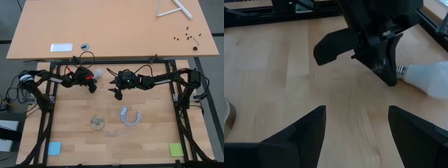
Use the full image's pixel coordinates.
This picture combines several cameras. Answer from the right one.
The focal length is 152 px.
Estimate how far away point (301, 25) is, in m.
0.41
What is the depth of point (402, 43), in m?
0.35
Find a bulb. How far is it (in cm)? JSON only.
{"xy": [435, 79], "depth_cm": 22.2}
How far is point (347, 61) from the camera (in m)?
0.31
